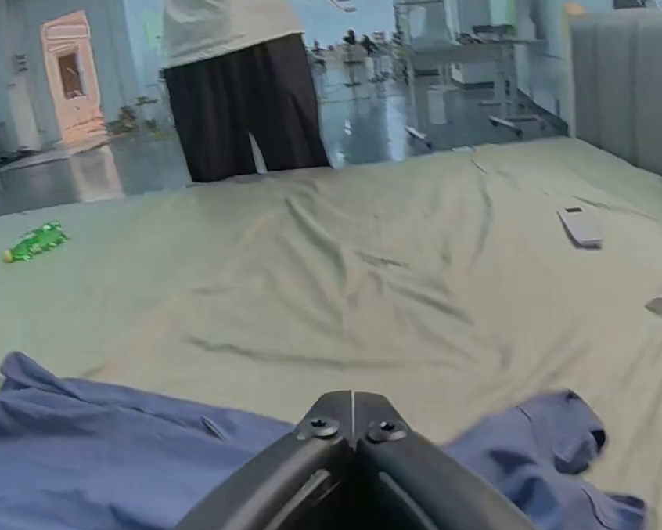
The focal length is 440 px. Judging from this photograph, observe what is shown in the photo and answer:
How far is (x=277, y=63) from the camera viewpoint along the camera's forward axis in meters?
0.994

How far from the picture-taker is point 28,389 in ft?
1.483

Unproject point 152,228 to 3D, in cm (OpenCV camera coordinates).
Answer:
(-40.0, -7.5, 94.7)

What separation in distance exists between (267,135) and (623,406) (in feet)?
3.304

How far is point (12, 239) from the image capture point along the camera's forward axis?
3.402 ft

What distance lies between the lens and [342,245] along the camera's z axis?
724 mm

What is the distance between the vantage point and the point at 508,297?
52.5cm

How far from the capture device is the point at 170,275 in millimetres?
717

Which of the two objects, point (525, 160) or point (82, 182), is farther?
point (82, 182)

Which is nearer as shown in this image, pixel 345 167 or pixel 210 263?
pixel 210 263

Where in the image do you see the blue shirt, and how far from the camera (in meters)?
(124,461), 0.364 meters

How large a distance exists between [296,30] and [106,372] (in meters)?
0.898

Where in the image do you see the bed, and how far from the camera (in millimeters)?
(415, 299), 560 millimeters

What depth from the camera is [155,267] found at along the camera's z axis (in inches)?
29.60

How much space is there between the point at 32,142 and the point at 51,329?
7957 millimetres

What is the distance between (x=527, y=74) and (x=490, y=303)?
436.7cm

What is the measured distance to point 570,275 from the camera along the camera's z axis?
0.537 meters

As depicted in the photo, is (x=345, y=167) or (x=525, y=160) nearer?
(x=525, y=160)

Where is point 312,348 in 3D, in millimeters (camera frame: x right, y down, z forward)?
(-21, 96, 504)
